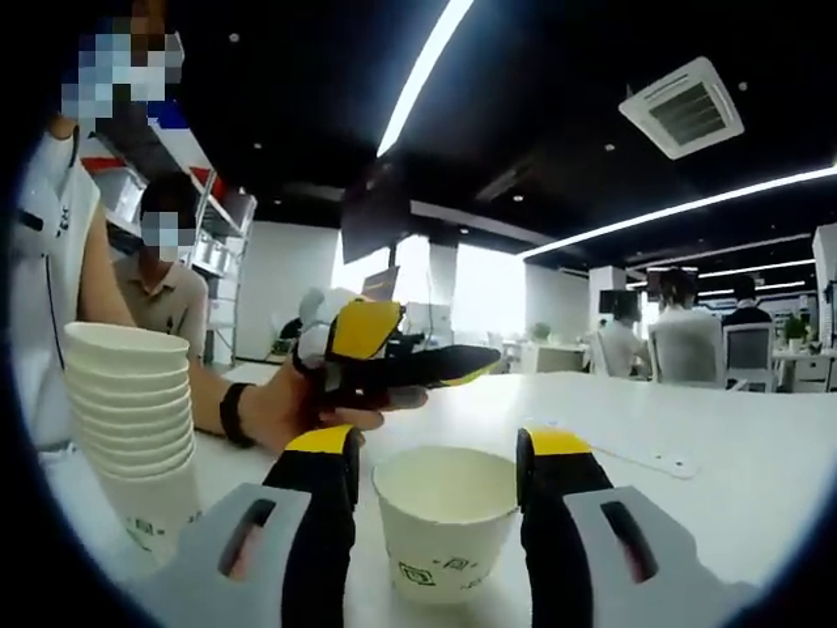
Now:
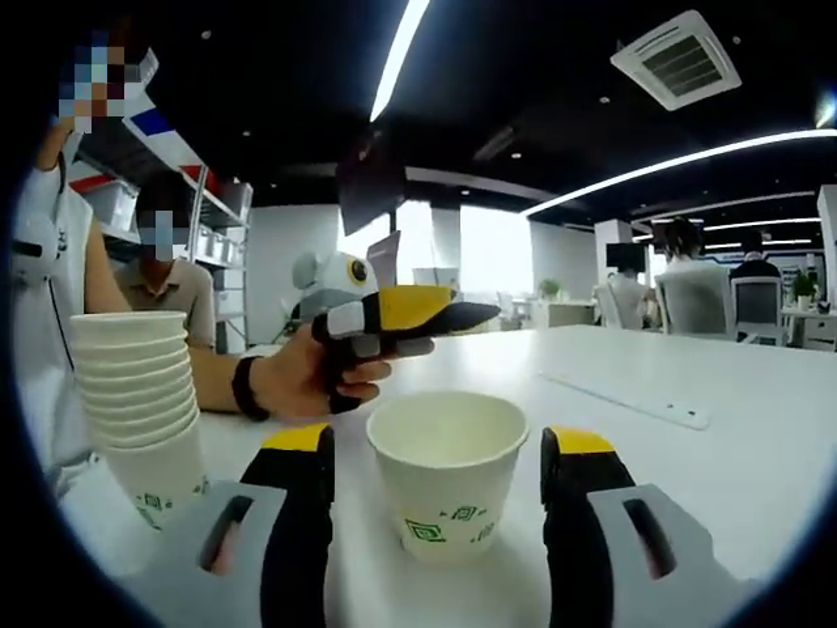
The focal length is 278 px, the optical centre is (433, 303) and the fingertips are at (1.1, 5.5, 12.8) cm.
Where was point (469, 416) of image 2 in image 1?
[466, 475]
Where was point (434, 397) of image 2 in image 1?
[434, 453]
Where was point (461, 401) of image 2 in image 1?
[459, 461]
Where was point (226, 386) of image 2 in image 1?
[215, 409]
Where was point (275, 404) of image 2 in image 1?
[260, 434]
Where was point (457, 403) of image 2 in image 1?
[455, 463]
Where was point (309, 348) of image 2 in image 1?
[295, 382]
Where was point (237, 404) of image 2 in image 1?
[223, 429]
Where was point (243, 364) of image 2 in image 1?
[234, 389]
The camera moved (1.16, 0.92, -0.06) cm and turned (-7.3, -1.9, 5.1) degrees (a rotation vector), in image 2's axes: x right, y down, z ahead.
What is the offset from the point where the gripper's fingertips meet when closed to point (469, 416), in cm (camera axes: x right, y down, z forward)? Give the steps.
Match in image 1: (466, 475)
Lens distortion: too large to triangulate
Depth ≈ 13.1 cm
Right of the camera ≈ 1.8 cm
Down from the camera ≈ 5.7 cm
From the fingertips = (right, down, depth) − fingertips = (1.8, 5.7, 13.1) − (1.1, 5.5, 12.8) = (0.7, 0.2, 0.3) cm
Would closing now pinch that exact spot? yes
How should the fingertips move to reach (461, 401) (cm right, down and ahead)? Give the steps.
Match in image 1: (459, 461)
Lens distortion: too large to triangulate
Depth ≈ 13.3 cm
Right of the camera ≈ 1.4 cm
Down from the camera ≈ 4.9 cm
From the fingertips = (right, down, depth) − fingertips = (1.4, 4.9, 13.3) − (1.1, 5.5, 12.8) = (0.3, -0.6, 0.5) cm
Would closing now pinch that exact spot? maybe
